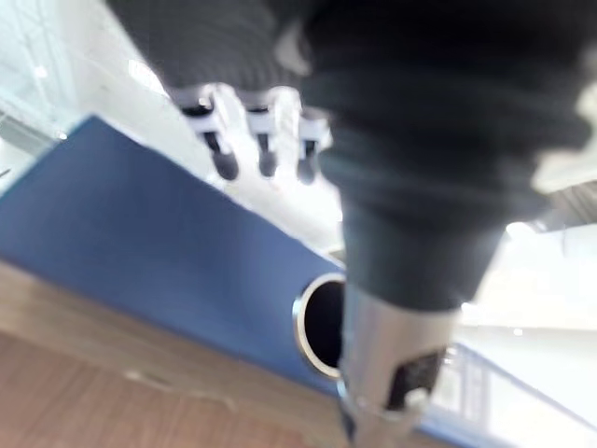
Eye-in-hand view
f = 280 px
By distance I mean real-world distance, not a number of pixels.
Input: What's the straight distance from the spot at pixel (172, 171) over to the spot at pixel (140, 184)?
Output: 0.9 centimeters.
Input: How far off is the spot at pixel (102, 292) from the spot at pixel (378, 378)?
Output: 7.4 centimeters.
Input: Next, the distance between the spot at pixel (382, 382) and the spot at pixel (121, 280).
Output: 7.4 centimeters.
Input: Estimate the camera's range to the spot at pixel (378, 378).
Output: 7.7 centimeters.
